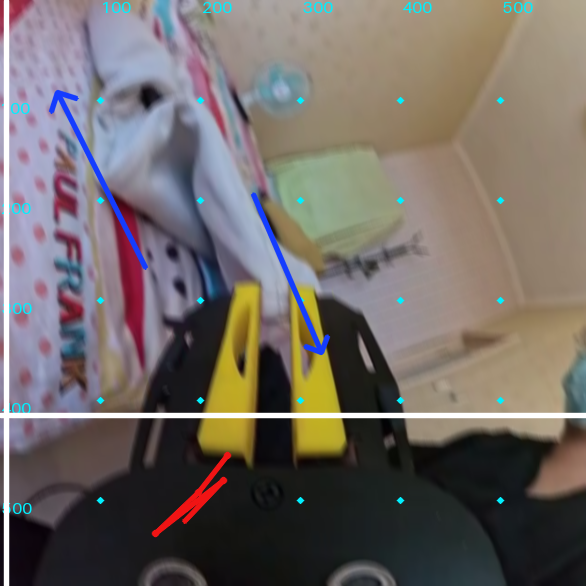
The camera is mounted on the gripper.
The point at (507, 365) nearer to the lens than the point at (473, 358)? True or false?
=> True
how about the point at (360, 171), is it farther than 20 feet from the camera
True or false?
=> False
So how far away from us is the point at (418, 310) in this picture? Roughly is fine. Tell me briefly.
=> Maybe 8 feet.
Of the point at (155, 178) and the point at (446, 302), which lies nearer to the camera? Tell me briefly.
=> Closer: the point at (155, 178)
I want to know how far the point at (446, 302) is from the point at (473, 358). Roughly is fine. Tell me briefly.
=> My estimate is 3 feet.
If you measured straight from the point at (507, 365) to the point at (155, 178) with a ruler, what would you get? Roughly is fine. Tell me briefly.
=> Approximately 6 feet.
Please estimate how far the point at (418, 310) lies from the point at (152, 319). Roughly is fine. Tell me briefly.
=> approx 8 feet
